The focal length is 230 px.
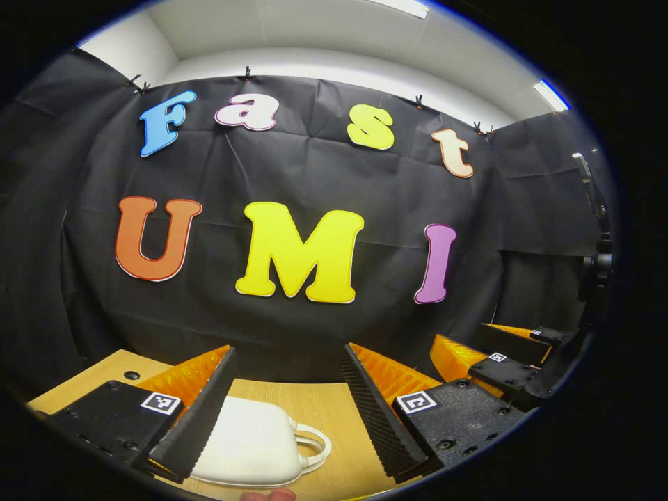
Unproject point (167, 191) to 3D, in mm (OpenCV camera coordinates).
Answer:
(-490, -210, 509)

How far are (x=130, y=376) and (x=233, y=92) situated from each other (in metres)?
1.18

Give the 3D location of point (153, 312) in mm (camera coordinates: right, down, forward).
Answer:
(-514, 207, 465)

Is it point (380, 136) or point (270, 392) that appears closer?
point (270, 392)

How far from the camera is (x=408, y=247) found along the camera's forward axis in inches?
27.36

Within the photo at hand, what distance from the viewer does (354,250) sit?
0.64 metres

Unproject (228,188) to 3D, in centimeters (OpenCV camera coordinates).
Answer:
(-29.3, -20.6, 55.9)

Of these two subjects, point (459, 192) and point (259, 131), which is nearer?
point (259, 131)

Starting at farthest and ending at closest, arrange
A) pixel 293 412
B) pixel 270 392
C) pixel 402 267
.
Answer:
pixel 402 267, pixel 270 392, pixel 293 412

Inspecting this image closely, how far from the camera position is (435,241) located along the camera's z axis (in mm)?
724

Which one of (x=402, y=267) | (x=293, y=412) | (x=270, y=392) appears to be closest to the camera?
(x=293, y=412)

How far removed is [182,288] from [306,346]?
1.317 ft

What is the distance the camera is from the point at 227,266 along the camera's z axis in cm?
53.9

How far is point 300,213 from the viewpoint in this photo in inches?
23.64

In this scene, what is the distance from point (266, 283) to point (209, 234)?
0.730 ft

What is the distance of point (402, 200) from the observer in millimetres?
702

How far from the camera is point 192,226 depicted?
0.53m

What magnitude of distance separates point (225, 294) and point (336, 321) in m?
0.32

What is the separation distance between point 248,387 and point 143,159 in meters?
0.92

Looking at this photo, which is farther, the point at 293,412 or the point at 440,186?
the point at 440,186

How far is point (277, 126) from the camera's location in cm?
60.8

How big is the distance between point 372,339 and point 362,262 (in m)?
0.28

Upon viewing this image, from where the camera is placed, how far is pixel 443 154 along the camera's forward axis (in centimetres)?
74.9
